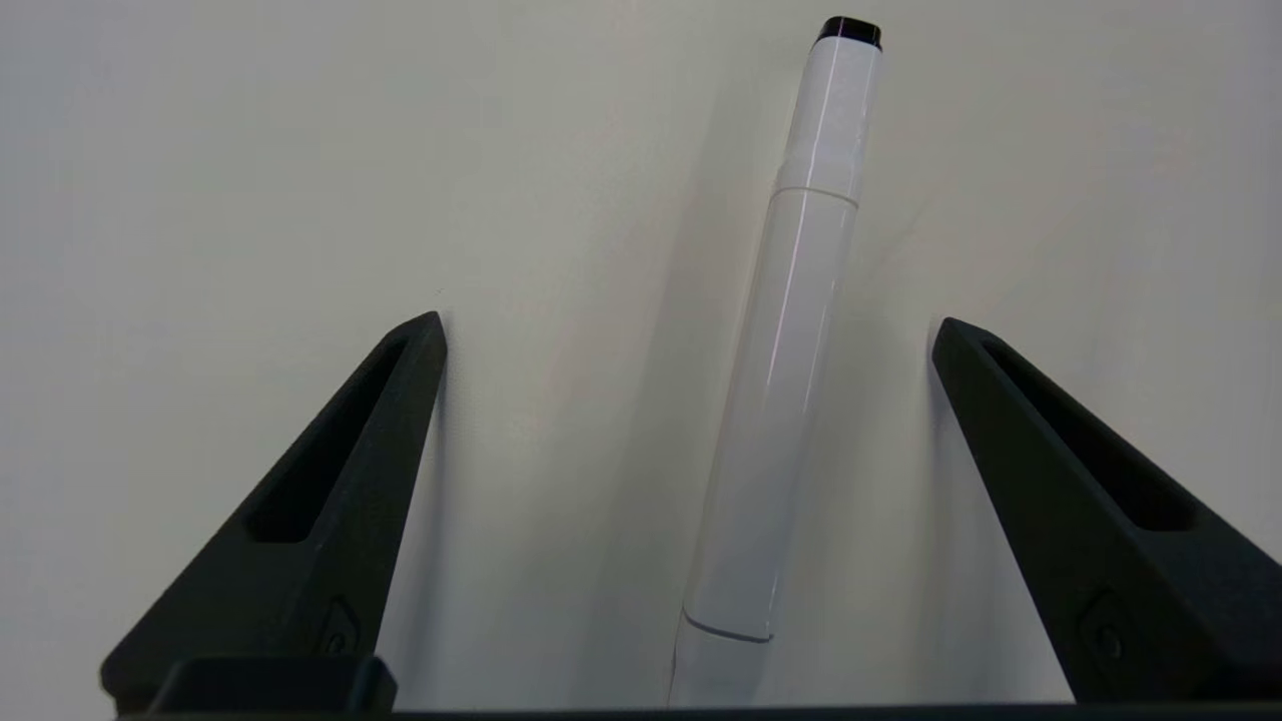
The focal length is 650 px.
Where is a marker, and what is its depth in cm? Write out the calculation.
Location: (745, 532)
Edges: (736, 356), (821, 373)
Size in the image = √((821 − 736)² + (373 − 356)²) = 87 px
Physical size ≈ 1.6 cm
Distance = focal length × physical size ÷ size in the image = 650 × 1.6 ÷ 87 = 12.0 cm
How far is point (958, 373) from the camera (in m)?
0.111
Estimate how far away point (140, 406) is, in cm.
12.8
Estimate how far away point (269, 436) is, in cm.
12.8
